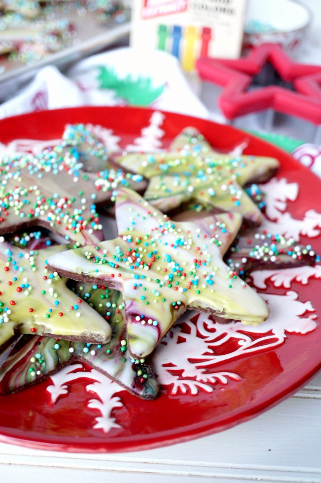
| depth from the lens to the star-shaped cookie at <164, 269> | 0.306 m. |
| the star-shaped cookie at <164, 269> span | 0.090 m. |
